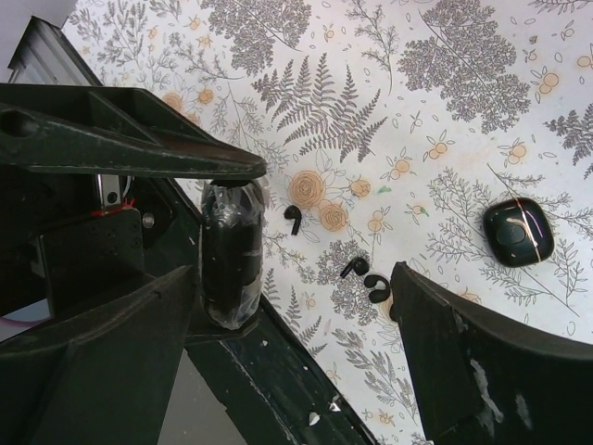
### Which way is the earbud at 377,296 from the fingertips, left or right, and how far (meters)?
Right by 0.076 meters.

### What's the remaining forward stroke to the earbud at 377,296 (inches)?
3.4 inches.

